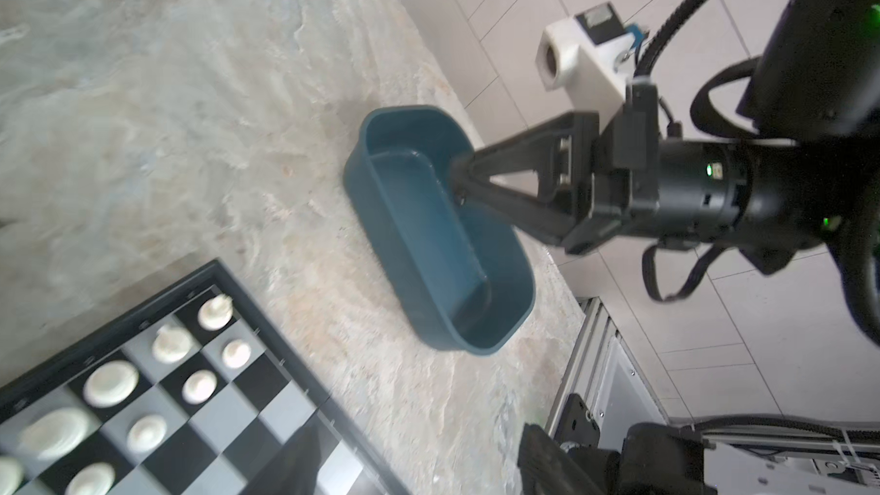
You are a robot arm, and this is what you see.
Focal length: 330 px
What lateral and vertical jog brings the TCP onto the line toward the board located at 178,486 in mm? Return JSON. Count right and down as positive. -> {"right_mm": -135, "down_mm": 103}
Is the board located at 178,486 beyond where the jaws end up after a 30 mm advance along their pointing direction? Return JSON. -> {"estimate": true}
